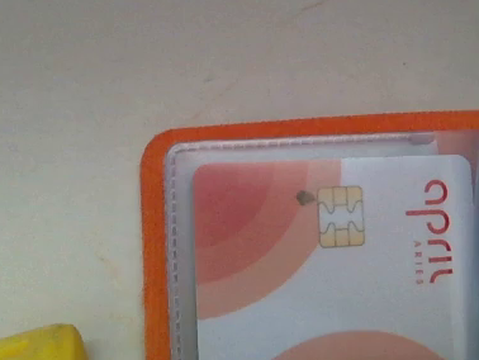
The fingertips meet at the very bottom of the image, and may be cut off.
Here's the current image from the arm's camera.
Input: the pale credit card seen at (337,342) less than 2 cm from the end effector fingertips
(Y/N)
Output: Y.
